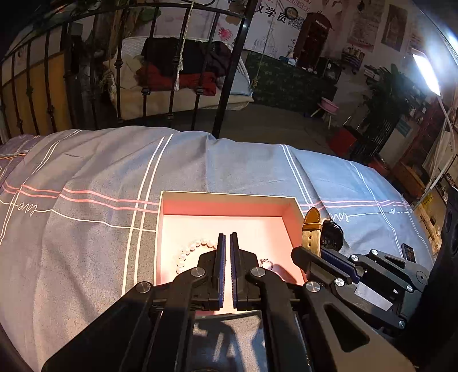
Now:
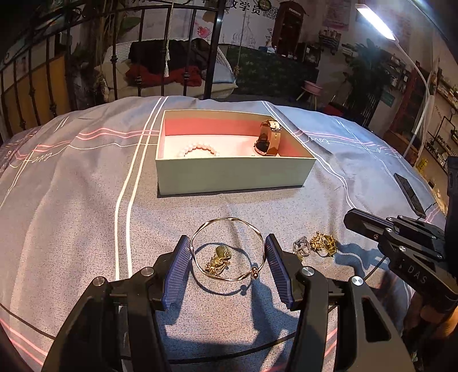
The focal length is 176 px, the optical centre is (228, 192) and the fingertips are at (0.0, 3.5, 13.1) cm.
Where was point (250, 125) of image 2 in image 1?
[265, 208]
